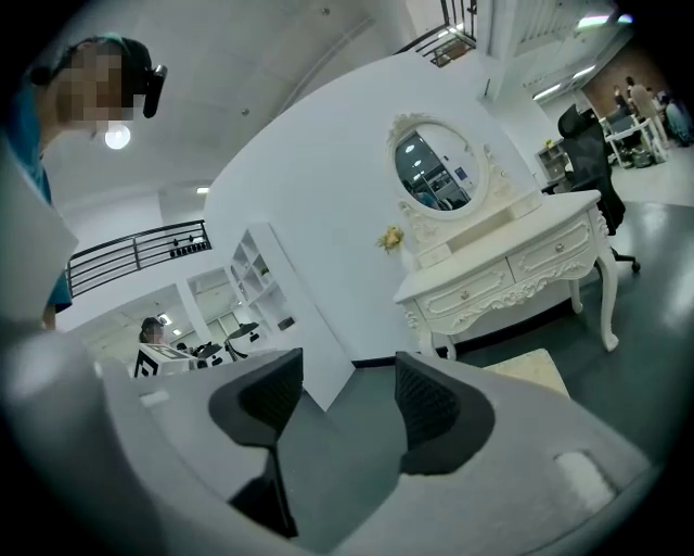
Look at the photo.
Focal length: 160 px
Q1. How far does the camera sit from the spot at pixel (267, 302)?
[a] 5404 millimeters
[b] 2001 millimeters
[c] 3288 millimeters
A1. b

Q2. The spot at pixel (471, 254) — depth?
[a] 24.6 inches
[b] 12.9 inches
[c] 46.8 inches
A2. a

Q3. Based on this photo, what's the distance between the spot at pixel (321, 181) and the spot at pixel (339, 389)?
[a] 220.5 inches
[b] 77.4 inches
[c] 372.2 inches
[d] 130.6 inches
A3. b

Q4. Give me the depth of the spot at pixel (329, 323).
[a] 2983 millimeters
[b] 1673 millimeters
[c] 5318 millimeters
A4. b

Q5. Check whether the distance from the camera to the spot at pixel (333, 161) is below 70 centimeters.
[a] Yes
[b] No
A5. b

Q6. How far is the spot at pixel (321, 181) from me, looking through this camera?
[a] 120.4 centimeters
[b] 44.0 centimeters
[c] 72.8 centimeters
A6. a

